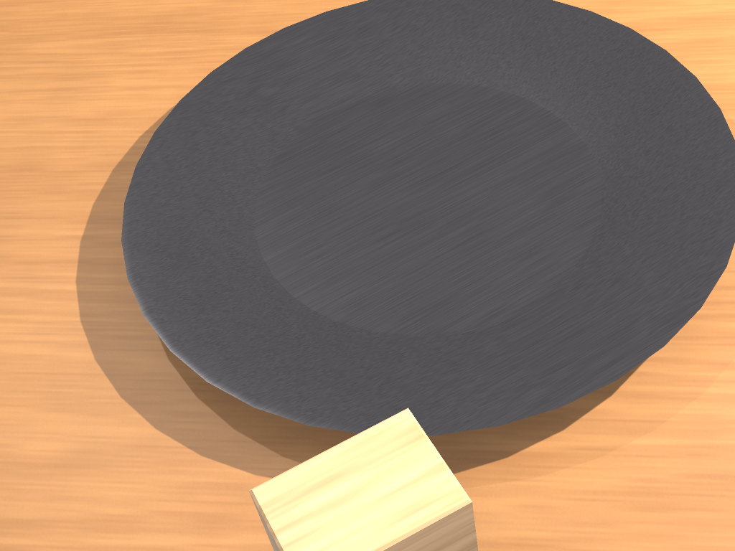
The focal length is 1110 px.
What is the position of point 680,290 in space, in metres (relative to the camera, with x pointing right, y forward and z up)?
(0.118, 0.420, -0.006)

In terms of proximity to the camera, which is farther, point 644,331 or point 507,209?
point 507,209

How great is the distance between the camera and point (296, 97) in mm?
535

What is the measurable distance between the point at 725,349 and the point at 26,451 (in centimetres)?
27.0

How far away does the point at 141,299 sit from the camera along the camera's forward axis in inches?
17.77

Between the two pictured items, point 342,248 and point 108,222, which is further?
point 108,222

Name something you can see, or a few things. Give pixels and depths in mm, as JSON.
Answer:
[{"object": "plate", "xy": [431, 213], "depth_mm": 480}]

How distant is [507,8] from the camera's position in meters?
0.547

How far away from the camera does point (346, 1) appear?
59.5cm

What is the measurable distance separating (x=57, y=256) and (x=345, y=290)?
5.38 inches

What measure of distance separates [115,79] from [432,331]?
24.2 centimetres

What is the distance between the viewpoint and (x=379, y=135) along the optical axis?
51.7cm

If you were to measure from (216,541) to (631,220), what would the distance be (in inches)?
8.23

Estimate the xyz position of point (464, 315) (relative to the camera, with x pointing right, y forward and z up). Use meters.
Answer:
(0.038, 0.442, -0.016)

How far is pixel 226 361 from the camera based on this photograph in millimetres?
427

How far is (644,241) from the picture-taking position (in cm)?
44.6

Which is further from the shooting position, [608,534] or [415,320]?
[415,320]

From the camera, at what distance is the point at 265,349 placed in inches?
17.05
